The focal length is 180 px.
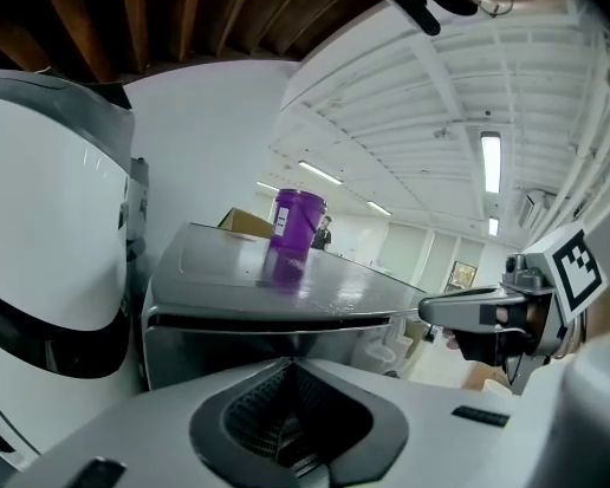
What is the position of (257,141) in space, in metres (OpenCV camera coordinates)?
(-0.392, -0.894, 1.419)

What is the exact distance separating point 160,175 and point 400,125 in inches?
105.06

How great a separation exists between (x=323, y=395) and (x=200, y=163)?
4.991 feet

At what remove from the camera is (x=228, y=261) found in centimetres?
18.9

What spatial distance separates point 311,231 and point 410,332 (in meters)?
0.412

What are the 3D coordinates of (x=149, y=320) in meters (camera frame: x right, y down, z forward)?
(-0.080, 0.038, 0.067)

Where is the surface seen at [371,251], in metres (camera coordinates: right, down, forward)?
(2.351, 0.219, 6.147)

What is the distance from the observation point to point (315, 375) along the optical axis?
0.079 metres

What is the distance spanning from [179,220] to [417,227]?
21.142ft

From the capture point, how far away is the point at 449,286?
4.475 meters

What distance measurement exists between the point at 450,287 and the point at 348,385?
6247 mm

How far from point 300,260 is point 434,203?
15.726 ft

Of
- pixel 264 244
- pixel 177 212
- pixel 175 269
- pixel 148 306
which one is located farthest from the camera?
pixel 177 212

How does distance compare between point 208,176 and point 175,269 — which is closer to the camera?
point 175,269

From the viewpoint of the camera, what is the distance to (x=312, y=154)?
11.640 feet

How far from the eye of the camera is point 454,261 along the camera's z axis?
4.547 m

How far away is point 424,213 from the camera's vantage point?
14.674ft

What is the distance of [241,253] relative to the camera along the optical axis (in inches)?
10.24

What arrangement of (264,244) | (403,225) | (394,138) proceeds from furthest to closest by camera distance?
(403,225)
(394,138)
(264,244)

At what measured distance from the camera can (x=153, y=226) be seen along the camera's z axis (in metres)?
1.054

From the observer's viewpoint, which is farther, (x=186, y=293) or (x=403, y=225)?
(x=403, y=225)

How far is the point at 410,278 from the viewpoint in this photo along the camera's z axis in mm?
5300
